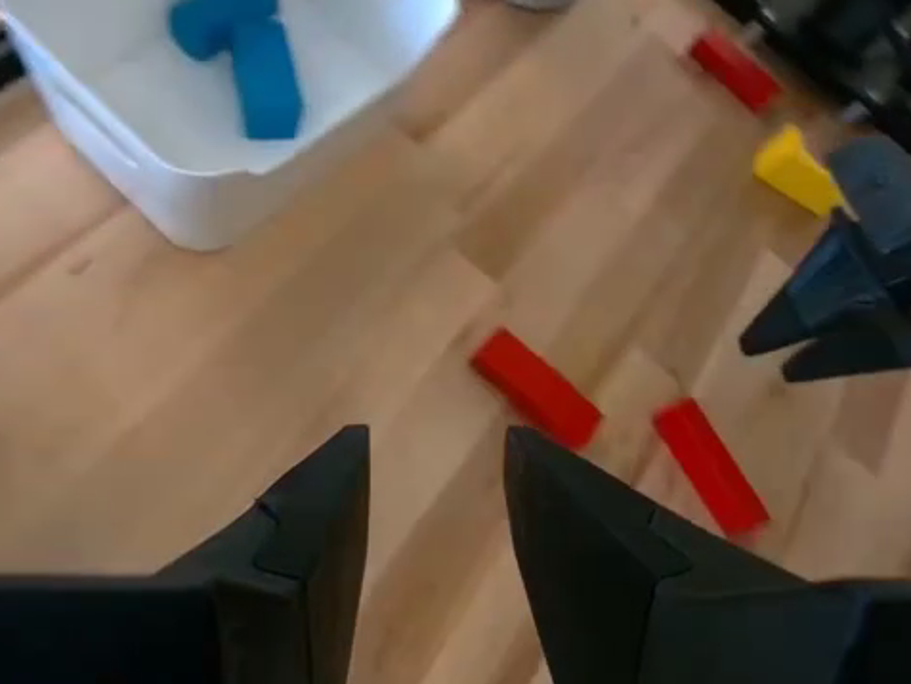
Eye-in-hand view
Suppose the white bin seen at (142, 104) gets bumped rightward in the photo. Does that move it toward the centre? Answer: Yes.
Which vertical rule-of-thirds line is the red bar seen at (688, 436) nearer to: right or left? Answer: Right.
